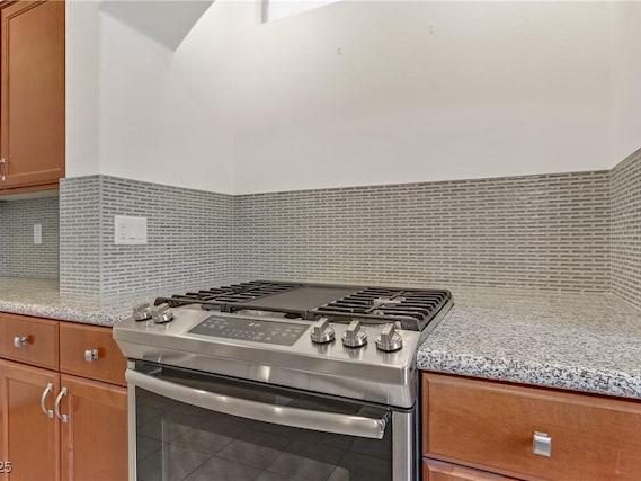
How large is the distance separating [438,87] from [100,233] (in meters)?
1.41

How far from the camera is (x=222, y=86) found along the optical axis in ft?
6.28

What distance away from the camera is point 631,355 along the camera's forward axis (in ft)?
2.28

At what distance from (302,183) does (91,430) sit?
48.5 inches

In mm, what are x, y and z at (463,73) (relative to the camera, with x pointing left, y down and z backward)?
(-553, -647, -1524)

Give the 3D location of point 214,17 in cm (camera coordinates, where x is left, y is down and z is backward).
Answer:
(51, -107, -185)

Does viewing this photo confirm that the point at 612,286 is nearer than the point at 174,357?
No

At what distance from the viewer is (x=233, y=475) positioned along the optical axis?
2.90 ft

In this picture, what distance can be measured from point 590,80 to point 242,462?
160cm

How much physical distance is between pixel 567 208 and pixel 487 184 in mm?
274

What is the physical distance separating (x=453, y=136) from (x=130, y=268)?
1360 mm

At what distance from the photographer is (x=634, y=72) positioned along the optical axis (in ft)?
3.70

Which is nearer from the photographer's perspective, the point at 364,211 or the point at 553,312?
the point at 553,312

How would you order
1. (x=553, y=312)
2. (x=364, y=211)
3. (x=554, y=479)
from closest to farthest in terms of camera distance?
(x=554, y=479) < (x=553, y=312) < (x=364, y=211)

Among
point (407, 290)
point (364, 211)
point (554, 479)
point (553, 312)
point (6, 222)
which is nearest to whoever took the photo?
point (554, 479)

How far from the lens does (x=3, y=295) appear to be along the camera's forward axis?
4.67ft

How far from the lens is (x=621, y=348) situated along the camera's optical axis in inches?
28.9

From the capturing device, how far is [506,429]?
0.69 metres

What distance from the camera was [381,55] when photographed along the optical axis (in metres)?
1.66

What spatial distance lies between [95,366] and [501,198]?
1.48 meters

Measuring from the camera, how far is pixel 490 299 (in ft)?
4.37

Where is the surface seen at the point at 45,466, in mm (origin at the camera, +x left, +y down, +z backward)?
(878, 723, -1211)

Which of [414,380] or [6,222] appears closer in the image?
[414,380]
